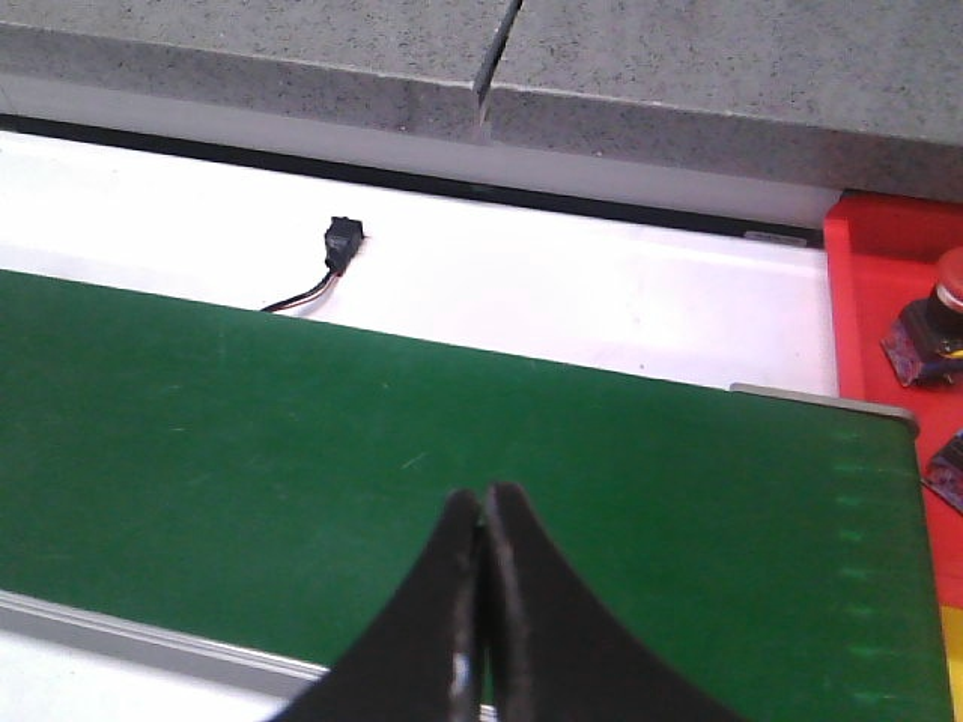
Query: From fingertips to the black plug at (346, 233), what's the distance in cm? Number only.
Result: 37.9
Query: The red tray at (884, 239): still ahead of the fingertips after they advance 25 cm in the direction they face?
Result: yes
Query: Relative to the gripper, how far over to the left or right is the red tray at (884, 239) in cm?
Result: 24.1 right
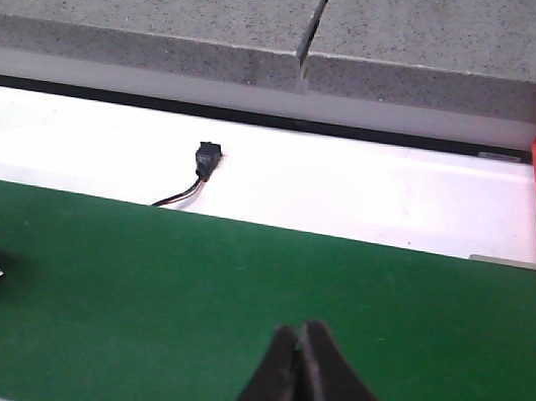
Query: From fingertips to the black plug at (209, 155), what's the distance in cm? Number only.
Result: 37.6
